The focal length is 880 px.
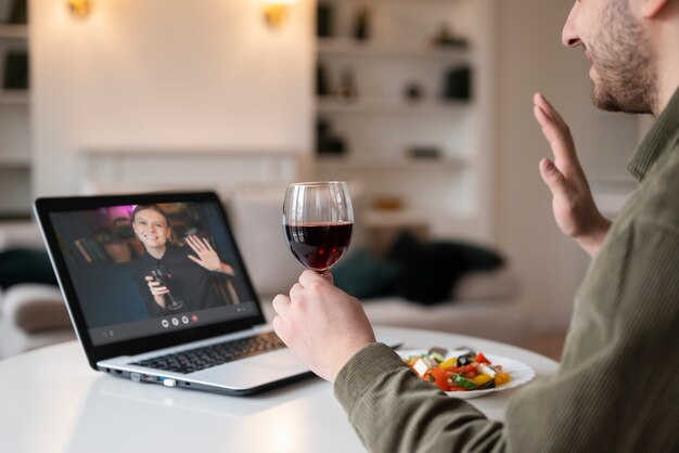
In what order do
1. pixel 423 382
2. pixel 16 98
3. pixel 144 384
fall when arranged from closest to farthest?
pixel 423 382 → pixel 144 384 → pixel 16 98

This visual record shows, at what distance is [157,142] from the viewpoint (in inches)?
198

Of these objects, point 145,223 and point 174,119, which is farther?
point 174,119

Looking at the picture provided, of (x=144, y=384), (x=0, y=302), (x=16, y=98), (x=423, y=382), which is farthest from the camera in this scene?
(x=16, y=98)

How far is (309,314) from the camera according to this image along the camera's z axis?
94 cm

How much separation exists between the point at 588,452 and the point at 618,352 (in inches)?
3.3

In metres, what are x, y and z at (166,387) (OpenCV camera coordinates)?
(-0.25, 0.23, 1.27)

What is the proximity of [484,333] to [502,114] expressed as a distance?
221 cm

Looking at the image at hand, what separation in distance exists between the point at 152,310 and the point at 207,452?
49cm

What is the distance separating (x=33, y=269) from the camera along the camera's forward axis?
11.0ft

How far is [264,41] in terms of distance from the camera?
16.8ft

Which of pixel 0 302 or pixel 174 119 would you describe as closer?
pixel 0 302

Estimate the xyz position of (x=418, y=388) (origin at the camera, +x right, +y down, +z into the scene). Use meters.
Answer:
(0.08, 0.16, 0.84)

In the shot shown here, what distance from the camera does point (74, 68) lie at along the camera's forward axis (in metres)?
4.83

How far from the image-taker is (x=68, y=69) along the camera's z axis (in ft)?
15.8

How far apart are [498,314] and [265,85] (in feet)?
7.27

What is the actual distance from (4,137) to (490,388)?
4.37 metres

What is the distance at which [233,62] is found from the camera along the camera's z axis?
16.7 feet

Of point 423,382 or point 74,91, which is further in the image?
point 74,91

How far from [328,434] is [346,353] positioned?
7.9 inches

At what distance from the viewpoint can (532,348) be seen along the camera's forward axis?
16.4 feet

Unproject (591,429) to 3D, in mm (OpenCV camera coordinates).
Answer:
(193, 156, 676)

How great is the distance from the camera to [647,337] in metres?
0.66
